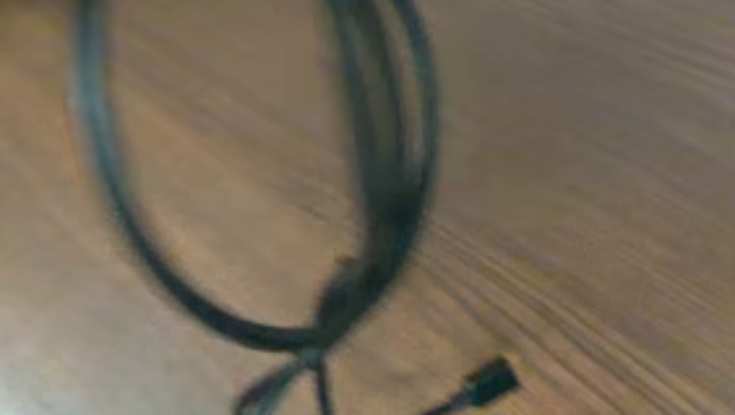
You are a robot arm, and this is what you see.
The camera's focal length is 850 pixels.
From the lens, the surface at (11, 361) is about 48.0 cm away.
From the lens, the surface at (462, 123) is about 48.8 cm away.
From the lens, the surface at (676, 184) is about 43.4 cm away.
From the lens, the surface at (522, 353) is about 40.6 cm away.
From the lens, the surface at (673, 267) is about 41.2 cm away.
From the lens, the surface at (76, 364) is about 46.7 cm away.
